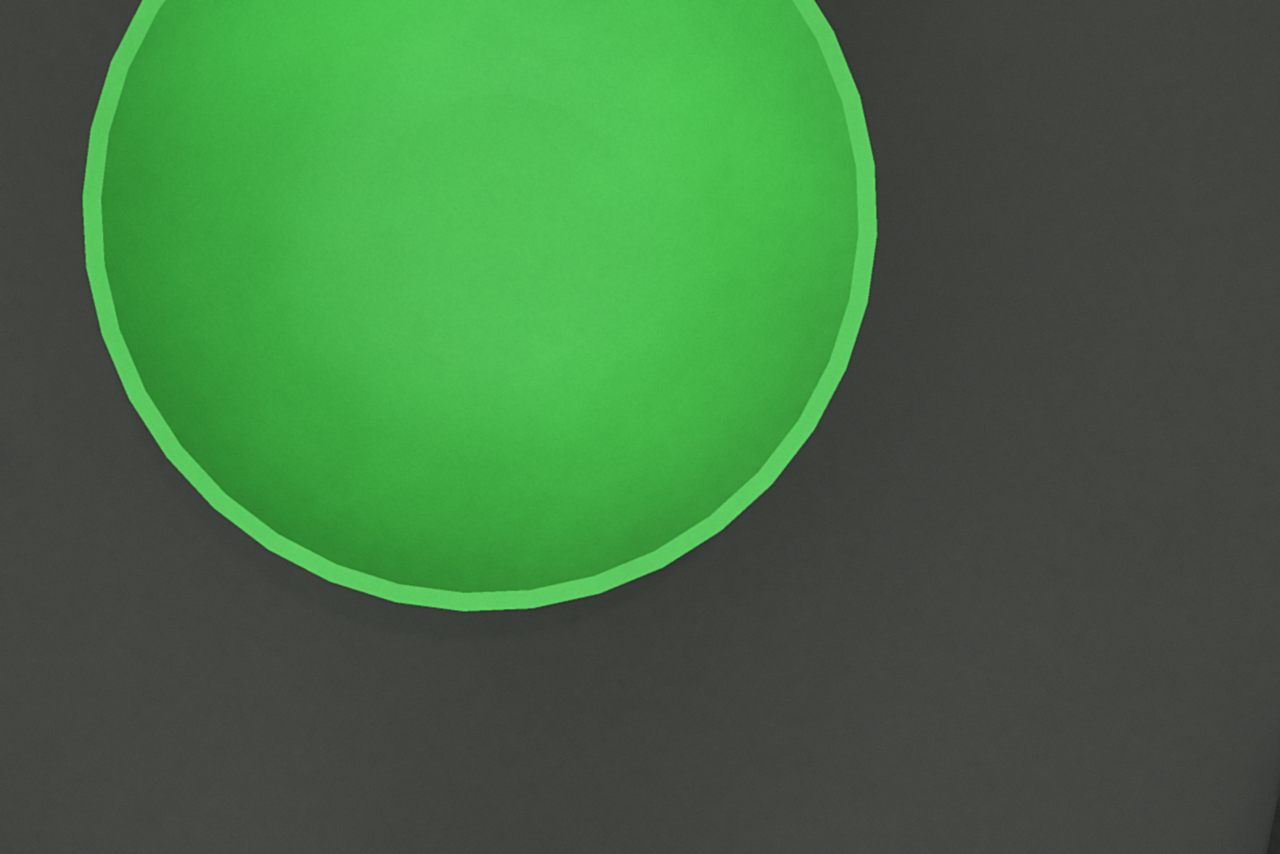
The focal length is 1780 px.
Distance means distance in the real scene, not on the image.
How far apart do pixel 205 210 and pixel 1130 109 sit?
174 millimetres

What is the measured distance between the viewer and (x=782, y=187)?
1.044 feet

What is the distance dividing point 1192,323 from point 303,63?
17.4 centimetres

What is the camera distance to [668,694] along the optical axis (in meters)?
0.345

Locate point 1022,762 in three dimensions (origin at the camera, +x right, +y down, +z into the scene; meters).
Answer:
(0.074, 0.065, 0.345)

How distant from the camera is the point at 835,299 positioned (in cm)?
30.1

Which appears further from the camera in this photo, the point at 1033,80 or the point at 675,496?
the point at 1033,80

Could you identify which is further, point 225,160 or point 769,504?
point 769,504

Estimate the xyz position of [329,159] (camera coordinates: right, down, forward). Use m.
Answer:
(-0.058, -0.050, 0.335)

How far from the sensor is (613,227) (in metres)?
0.337

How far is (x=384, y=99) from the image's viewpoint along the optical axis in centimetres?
33.5

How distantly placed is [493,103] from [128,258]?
0.248 ft

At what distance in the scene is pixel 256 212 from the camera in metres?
0.328

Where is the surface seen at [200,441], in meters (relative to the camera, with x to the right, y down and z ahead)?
(-0.074, 0.002, 0.302)

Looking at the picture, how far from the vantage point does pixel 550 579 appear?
0.300 m

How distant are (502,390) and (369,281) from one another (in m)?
0.033

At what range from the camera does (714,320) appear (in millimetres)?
330

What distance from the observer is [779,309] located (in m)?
0.317

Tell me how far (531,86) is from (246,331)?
0.070 metres

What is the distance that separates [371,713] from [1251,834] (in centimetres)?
17.2
